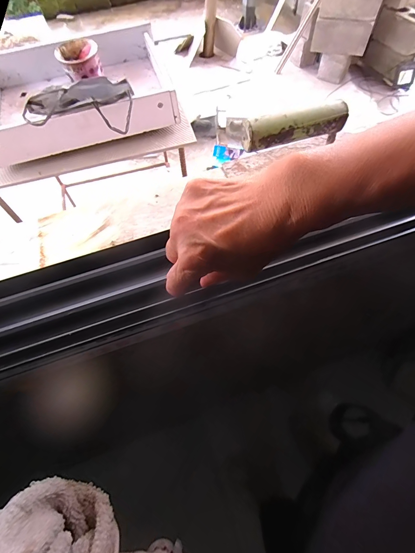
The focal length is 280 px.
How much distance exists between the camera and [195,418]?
1255mm

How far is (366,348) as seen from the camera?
1.25 metres

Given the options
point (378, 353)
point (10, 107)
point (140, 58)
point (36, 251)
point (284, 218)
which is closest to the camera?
point (284, 218)

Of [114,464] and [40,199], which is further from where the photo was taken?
[40,199]

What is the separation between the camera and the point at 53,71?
102.8 cm

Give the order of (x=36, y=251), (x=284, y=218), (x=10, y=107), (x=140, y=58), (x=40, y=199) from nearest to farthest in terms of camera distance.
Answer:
(x=284, y=218) → (x=36, y=251) → (x=10, y=107) → (x=140, y=58) → (x=40, y=199)

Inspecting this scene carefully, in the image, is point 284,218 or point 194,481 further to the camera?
point 194,481

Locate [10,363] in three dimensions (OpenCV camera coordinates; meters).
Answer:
(-0.172, 0.076, 0.248)

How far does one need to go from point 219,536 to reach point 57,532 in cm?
116.9

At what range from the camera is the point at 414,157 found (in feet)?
0.56

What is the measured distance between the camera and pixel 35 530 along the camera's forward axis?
180mm

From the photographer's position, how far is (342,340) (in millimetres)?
1290

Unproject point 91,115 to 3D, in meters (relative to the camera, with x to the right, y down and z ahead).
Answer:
(-0.326, -0.453, 0.798)

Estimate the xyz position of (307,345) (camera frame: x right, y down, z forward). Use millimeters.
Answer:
(475, 328, 1354)

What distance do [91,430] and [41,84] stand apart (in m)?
1.30

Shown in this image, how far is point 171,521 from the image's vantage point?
3.429 feet

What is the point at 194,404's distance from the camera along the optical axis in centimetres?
127.8

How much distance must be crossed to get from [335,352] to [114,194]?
162.4 cm

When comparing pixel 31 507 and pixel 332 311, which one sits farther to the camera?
pixel 332 311

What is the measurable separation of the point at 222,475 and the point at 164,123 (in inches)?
52.72

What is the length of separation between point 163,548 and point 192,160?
2150 mm

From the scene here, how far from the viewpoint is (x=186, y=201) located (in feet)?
0.69

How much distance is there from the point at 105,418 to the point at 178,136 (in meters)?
1.06
